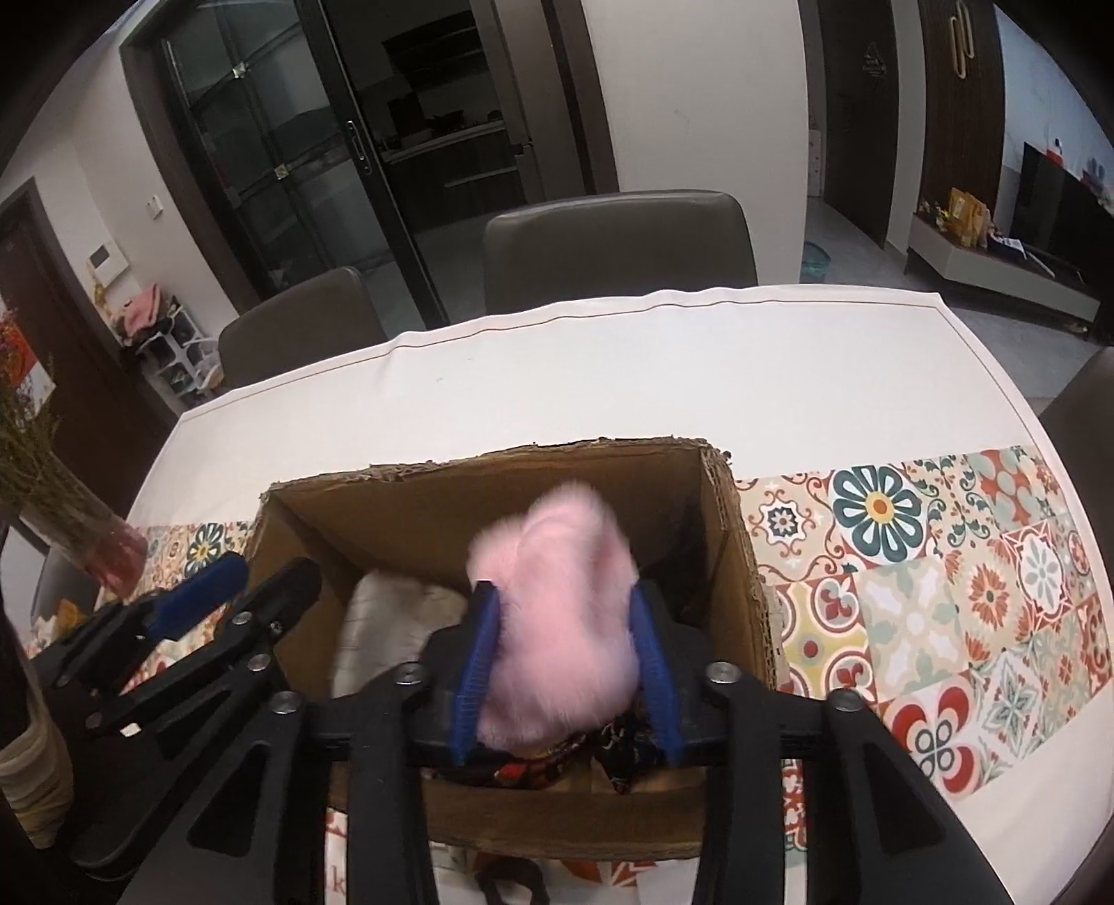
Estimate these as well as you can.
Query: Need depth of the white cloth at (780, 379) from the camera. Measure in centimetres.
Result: 38.3
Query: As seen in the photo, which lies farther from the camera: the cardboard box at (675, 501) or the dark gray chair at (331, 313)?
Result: dark gray chair
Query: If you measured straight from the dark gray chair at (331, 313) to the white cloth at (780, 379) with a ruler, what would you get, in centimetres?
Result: 63.6
